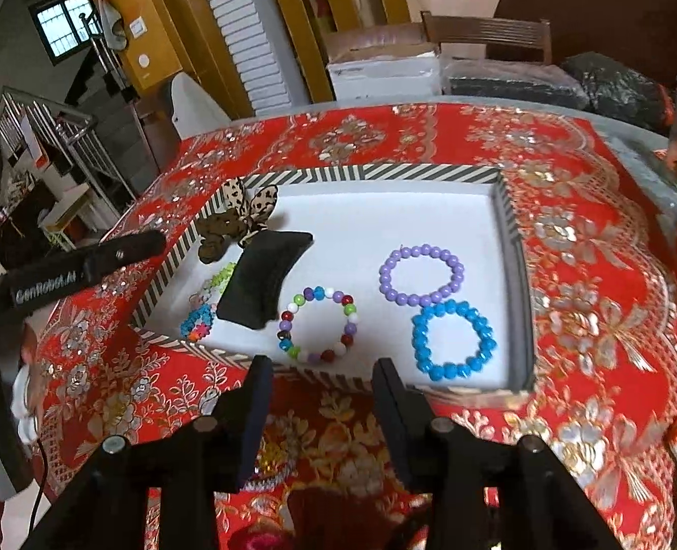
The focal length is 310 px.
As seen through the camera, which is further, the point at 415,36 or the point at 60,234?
the point at 60,234

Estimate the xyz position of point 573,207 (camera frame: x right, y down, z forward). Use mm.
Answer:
(259, -76, 265)

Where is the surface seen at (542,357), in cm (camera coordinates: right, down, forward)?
(14.8, 5.8, 18.4)

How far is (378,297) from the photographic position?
250mm

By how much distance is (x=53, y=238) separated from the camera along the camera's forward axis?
2074mm

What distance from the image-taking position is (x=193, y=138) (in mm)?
645

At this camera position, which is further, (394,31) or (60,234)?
(60,234)

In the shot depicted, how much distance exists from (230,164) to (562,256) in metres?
0.51

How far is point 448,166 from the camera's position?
29.0cm

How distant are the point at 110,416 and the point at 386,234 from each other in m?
0.33

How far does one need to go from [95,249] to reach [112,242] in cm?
2.2

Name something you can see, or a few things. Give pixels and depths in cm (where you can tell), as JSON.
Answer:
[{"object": "black pouch", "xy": [265, 286], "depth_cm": 24.8}, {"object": "small colourful bracelet", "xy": [199, 319]}, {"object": "multicoloured bracelet", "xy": [317, 324]}, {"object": "blue bracelet", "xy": [453, 340]}, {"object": "striped-rim white tray", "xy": [385, 174], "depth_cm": 31.7}, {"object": "purple bead bracelet", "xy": [421, 276]}]

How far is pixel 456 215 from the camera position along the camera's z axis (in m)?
0.29

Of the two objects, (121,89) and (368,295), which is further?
(121,89)

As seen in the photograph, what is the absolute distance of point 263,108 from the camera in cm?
114.5

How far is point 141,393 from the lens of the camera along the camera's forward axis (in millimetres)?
235

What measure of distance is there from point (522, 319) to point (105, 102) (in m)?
4.01

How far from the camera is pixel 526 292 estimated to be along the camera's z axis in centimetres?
18.4
